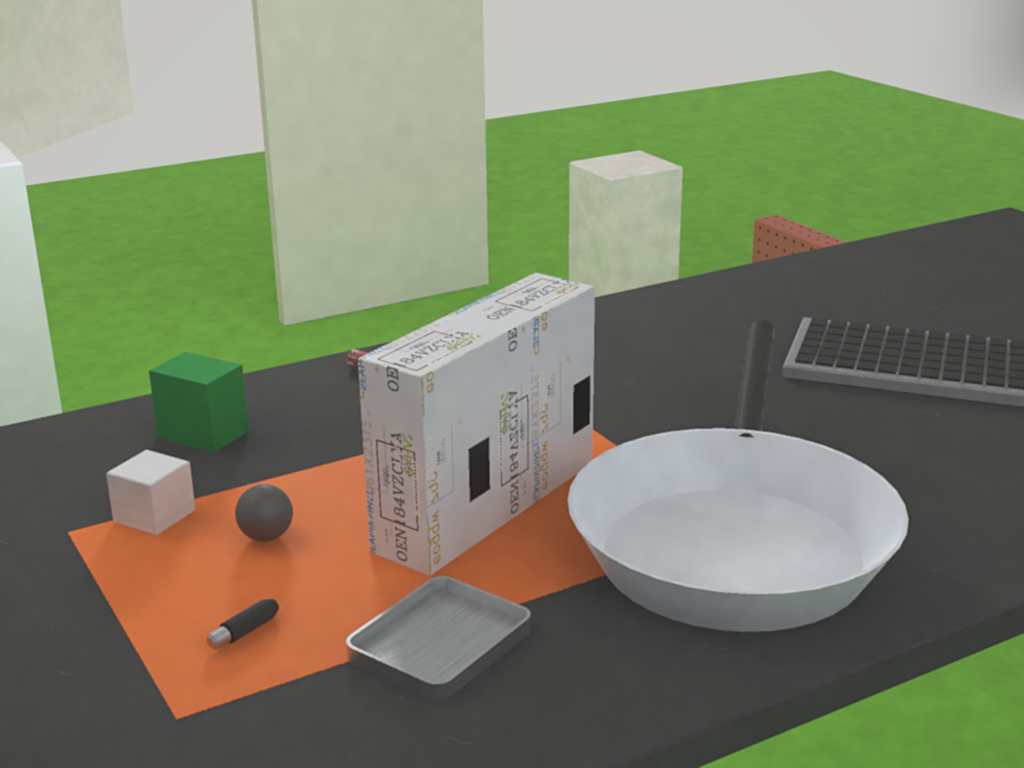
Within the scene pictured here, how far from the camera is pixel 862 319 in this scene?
1.43 meters

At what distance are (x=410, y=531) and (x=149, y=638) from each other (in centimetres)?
19.2

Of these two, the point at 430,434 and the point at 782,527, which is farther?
the point at 782,527

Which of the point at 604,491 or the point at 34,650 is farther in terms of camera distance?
the point at 604,491

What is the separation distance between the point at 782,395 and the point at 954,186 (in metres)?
4.20

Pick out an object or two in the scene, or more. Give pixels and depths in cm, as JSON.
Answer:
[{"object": "pan", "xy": [737, 518], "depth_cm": 105.1}, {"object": "block", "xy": [199, 401], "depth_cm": 115.8}]

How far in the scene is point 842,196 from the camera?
504.7 cm

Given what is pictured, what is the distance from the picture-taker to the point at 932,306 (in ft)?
4.80

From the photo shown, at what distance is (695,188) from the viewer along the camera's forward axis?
5.16m

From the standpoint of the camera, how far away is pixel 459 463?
0.99m

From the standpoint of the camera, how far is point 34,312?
2.35 metres

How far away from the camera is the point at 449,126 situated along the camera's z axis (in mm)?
3975

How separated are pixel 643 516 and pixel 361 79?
9.628 ft

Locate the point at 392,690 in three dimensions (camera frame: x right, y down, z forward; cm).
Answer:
(-7.5, 19.3, 86.9)

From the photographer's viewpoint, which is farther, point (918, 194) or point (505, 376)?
point (918, 194)

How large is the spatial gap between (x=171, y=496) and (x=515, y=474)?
0.860ft

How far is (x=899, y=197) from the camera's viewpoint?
5027mm

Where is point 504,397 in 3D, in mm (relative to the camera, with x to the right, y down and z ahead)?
(-5, 10, 1013)
